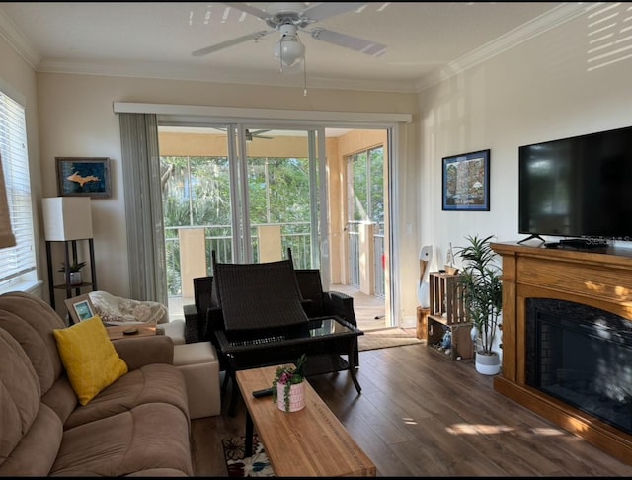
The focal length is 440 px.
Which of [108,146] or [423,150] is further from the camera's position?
[423,150]

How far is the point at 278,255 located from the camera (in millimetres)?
4707

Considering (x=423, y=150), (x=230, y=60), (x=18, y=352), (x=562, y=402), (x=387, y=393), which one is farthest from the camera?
(x=423, y=150)

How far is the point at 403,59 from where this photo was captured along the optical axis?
4.07 meters

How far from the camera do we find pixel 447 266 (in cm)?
439

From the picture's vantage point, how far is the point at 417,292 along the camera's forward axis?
510 centimetres

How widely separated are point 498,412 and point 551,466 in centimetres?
63

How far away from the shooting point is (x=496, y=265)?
3.84m

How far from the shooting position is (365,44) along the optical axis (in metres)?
2.52

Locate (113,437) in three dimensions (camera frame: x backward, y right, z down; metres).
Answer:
(-1.89, -0.87, 0.84)

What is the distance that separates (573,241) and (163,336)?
2755 mm

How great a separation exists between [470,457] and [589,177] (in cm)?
180

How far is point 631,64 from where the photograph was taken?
269cm

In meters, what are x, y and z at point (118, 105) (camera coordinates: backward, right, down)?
(-3.95, -1.77, -1.20)

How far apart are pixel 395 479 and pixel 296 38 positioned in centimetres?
234

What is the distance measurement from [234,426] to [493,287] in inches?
88.6

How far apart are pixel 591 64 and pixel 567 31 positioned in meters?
0.35

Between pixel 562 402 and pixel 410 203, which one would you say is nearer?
pixel 562 402

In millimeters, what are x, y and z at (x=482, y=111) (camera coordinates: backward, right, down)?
(-3990, 1501, -1163)

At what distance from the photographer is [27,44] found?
3.37 m

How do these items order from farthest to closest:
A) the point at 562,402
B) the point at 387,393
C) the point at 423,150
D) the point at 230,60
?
1. the point at 423,150
2. the point at 230,60
3. the point at 387,393
4. the point at 562,402

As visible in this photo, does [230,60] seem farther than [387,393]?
Yes

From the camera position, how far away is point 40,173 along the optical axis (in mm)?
3828
